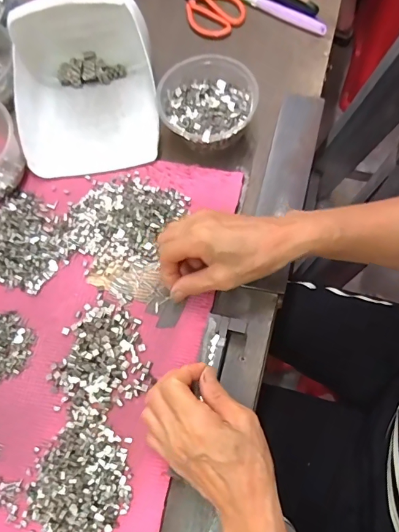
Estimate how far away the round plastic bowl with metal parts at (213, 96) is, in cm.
44.7
